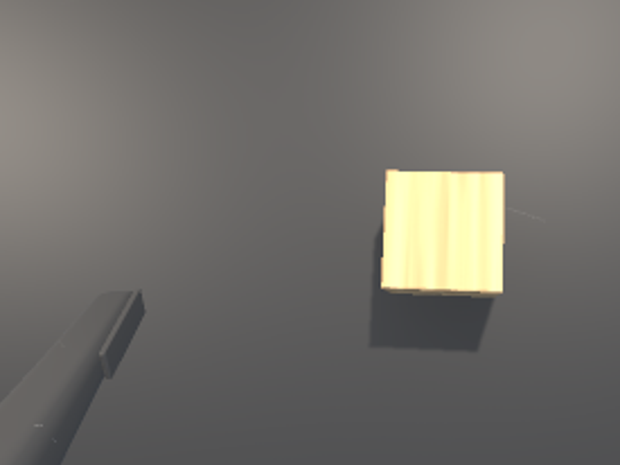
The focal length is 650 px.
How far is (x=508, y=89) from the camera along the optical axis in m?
0.20

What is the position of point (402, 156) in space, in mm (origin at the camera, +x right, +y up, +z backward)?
(29, 24, -201)

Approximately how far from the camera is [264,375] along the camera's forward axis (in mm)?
201

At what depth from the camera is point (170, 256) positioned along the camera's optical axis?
0.21m

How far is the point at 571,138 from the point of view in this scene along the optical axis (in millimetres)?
190

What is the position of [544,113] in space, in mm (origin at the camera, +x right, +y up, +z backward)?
(73, 37, -193)

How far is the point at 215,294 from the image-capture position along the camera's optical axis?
0.21 m

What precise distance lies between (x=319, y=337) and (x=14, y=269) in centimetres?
10.1

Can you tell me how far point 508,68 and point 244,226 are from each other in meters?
0.10

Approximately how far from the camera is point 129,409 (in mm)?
208

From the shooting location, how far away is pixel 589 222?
18.6cm

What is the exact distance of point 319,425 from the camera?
195 mm
